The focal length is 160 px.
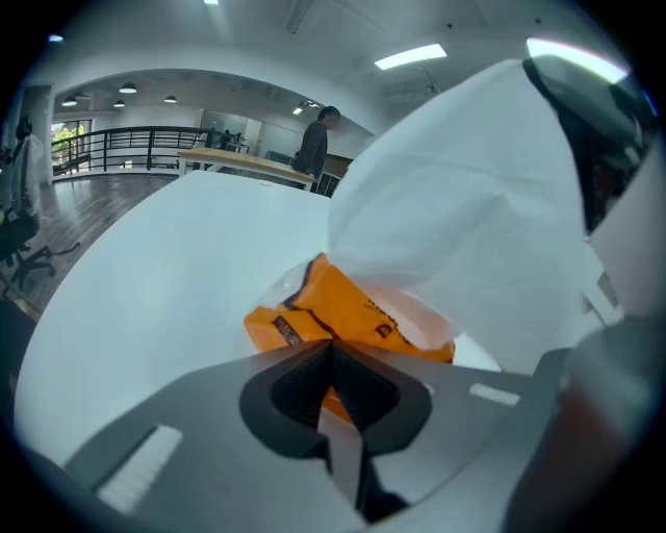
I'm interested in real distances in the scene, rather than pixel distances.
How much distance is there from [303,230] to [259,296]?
200 millimetres

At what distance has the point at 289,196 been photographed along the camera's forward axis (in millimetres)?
485

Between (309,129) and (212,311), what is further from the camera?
(309,129)

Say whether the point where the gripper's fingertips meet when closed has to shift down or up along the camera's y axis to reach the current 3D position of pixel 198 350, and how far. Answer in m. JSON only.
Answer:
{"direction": "down", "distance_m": 0.021}

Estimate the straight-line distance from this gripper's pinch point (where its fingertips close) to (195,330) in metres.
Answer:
0.13

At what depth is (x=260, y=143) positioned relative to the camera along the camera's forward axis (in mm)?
4057

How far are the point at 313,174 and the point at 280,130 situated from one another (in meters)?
4.35

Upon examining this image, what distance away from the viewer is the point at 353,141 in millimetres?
3349

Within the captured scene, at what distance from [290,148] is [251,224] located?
557.7 cm

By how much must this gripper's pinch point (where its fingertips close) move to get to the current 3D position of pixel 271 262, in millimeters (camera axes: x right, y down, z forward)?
(-93, -55, 112)

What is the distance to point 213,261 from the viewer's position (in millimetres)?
177

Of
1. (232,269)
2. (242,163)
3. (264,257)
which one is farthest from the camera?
(242,163)

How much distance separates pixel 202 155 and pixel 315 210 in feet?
3.62

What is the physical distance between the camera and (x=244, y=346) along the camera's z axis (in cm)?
12.3

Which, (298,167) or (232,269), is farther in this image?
(298,167)

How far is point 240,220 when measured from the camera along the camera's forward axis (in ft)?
0.90

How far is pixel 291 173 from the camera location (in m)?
1.18

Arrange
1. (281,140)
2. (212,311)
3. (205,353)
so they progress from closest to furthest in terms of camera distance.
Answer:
(205,353), (212,311), (281,140)

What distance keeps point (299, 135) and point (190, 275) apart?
5713 millimetres

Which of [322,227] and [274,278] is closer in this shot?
[274,278]

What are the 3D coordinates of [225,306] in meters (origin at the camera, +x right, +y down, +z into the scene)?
(-0.107, 0.044, 0.142)

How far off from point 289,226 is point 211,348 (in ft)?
0.88

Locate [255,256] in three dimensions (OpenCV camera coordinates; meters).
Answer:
(-0.108, -0.011, 0.218)

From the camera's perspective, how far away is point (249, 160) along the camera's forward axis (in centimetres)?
100.6

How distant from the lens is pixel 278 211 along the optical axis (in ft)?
1.18

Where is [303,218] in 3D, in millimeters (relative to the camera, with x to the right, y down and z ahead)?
(-66, -118, 390)
